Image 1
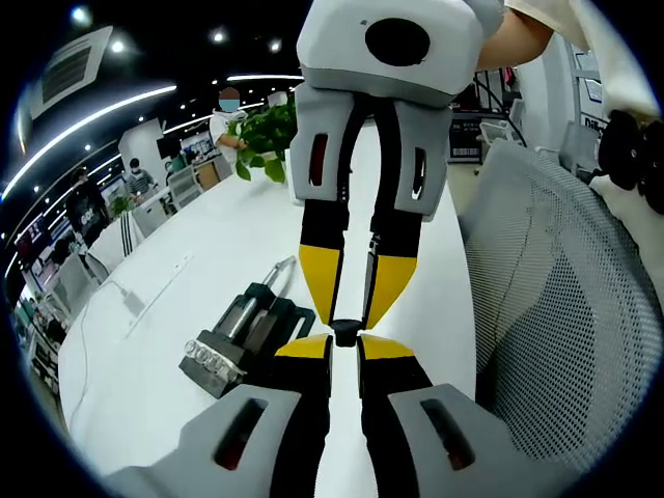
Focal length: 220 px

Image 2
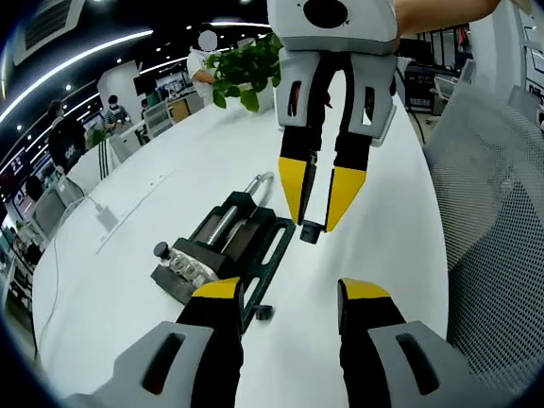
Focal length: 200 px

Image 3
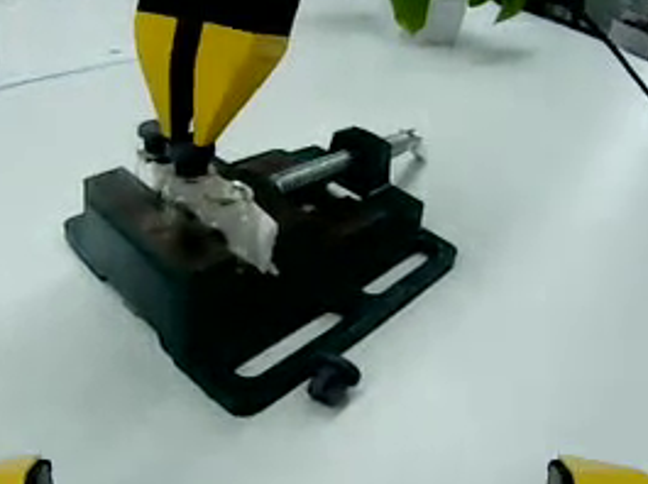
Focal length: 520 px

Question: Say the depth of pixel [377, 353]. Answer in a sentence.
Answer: The scene depth at pixel [377, 353] is 20.3 centimeters.

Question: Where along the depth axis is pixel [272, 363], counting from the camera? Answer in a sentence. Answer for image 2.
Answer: Pixel [272, 363] lies at roughly 13.1 centimeters from the camera.

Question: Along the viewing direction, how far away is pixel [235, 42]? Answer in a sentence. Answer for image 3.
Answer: Pixel [235, 42] has a depth from the camera of 15.2 centimeters.

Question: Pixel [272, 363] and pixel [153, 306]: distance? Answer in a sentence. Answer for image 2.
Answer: From pixel [272, 363] to pixel [153, 306] it is 16.2 centimeters.

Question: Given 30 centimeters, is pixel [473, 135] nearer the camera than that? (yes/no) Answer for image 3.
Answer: No

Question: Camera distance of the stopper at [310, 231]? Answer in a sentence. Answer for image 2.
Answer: The photo places the stopper at [310, 231] at a depth of 13.5 centimeters.

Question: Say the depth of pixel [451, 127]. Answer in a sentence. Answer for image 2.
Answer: The z-distance from the camera to pixel [451, 127] is 20.7 centimeters.

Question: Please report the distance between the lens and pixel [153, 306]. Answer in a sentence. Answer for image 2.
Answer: Pixel [153, 306] has a depth from the camera of 19.6 centimeters.

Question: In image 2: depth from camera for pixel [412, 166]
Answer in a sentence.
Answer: The distance from the camera to pixel [412, 166] comes out to 27.0 centimeters.

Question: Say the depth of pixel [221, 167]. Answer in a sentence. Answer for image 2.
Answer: Looking through the camera, pixel [221, 167] is about 42.3 centimeters away.

